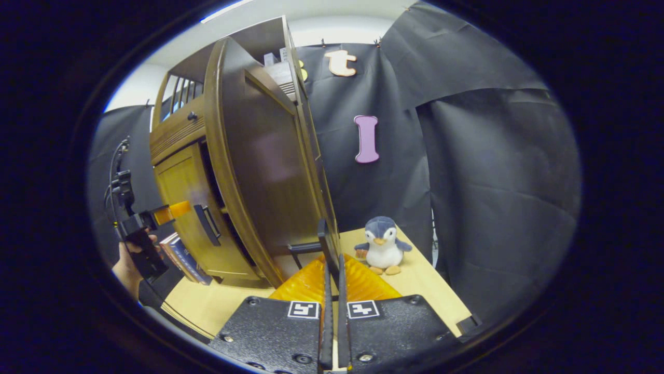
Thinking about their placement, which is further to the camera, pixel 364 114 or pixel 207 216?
pixel 364 114

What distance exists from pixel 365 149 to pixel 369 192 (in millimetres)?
303

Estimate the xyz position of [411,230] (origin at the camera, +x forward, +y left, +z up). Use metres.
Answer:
(1.057, -0.560, -0.318)

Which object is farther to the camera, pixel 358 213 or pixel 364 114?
pixel 358 213

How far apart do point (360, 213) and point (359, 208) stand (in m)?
0.048

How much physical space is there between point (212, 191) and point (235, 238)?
16.4 centimetres

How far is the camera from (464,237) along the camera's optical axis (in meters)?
0.590

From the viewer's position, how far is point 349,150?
3.118 ft

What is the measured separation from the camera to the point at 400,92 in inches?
31.22

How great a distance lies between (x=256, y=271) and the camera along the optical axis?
17.49 inches

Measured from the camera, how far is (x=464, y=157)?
50.7 cm

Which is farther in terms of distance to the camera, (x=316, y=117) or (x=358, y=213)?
(x=358, y=213)

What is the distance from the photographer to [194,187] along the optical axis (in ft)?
1.133

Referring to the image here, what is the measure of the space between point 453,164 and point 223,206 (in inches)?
34.91

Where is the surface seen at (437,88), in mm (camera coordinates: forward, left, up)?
(455, -430, 479)

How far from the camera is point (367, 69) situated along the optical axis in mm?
788

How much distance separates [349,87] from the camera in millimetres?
829
